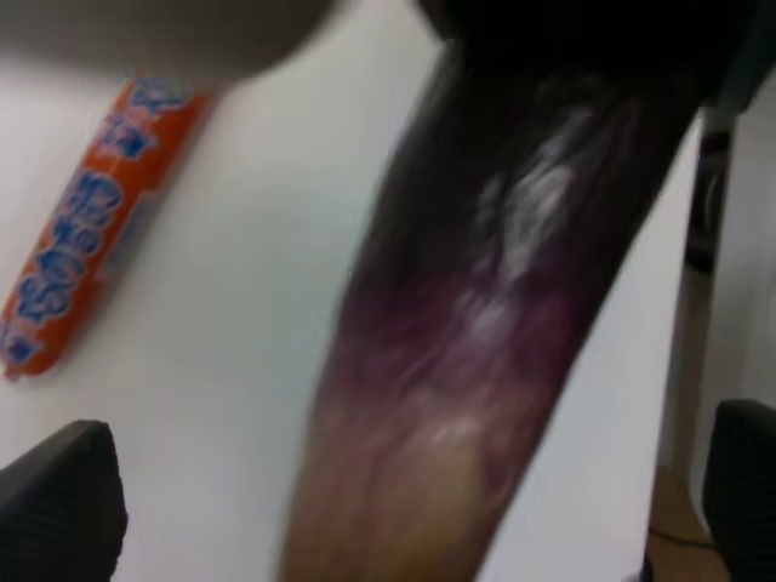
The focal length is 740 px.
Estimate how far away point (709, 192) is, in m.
0.557
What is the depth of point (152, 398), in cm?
30.6
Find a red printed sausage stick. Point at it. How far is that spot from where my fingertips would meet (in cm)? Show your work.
Where the fingertips would meet: at (414, 464), depth: about 12.0 cm
Red printed sausage stick: at (85, 260), depth: about 27.3 cm
Ahead = object depth - fingertip depth = 27.3 - 12.0 = 15.3 cm
Right of the fingertips: about -11.6 cm
Down from the fingertips: about -4.0 cm
Total distance = sqrt(ahead^2 + right^2 + down^2) = sqrt(15.3^2 + (-11.6)^2 + (-4.0)^2) = 19.6 cm
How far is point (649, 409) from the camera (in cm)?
29.8
